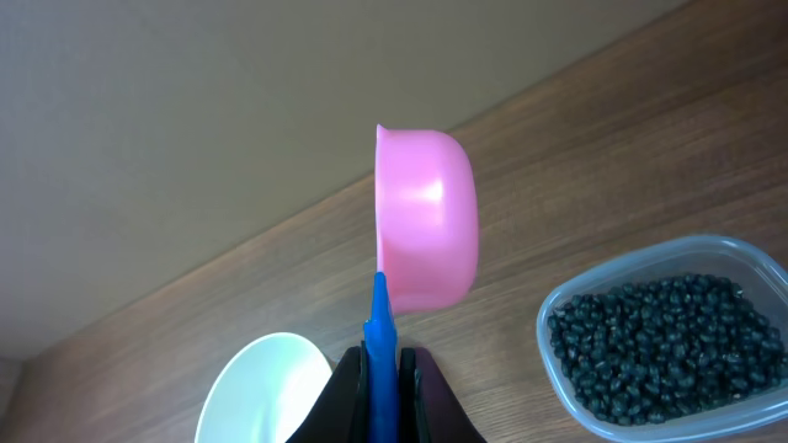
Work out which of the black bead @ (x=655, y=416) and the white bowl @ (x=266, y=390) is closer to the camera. That's the black bead.
